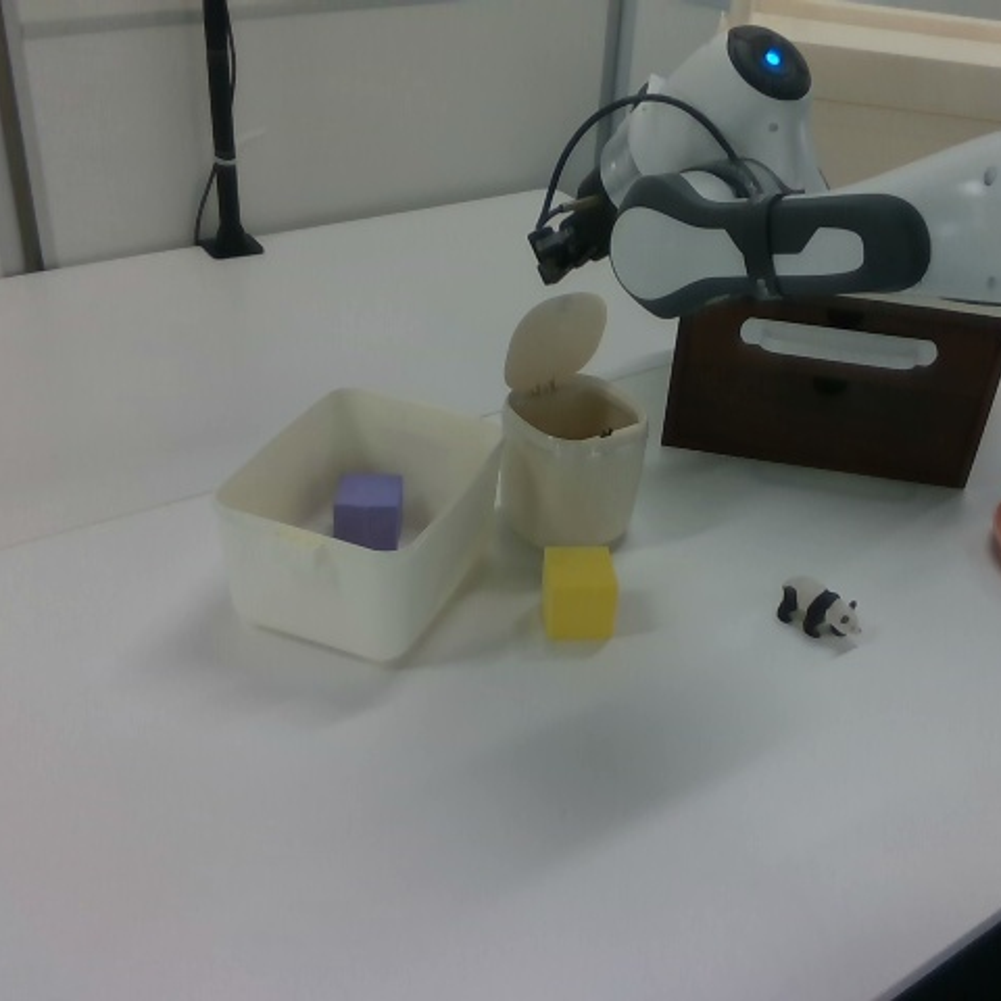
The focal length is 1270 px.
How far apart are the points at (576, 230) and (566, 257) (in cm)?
6.4
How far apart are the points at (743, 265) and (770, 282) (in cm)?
2.2
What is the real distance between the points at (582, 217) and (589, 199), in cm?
1.9
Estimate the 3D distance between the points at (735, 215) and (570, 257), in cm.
33.2
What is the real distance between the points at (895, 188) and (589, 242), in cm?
39.2
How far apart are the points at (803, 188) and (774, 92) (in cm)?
7.2
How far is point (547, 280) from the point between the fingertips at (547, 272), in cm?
1.2
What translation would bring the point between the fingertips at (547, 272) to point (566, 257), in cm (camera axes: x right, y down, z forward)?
1.8, -0.3, -5.9
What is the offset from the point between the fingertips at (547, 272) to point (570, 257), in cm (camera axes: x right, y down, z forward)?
2.2, -0.1, -6.5
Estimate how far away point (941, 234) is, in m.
0.75
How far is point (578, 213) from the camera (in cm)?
107.8
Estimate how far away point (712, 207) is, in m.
0.85
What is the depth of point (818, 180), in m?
0.93
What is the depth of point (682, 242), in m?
0.86
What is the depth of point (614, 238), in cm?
90.2
